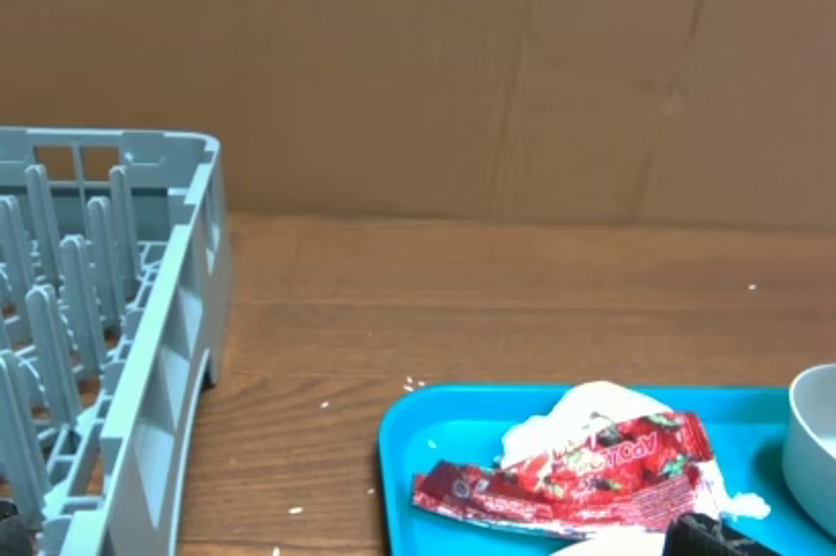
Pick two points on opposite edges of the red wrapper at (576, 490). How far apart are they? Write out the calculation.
True span ≈ 12.0 cm
Edge pixels: (452, 518), (713, 460)
Apparent span = √((713 − 452)² + (518 − 460)²) = 267 px
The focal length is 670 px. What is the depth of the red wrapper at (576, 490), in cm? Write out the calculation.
Depth = focal length × true span / apparent span = 670 × 12.0 / 267 = 30.1 cm
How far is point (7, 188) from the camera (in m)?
0.468
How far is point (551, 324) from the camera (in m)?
0.470
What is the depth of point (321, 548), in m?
0.293
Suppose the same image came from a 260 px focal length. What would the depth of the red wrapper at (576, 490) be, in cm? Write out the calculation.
Depth = focal length × true span / apparent span = 260 × 12.0 / 267 = 11.7 cm
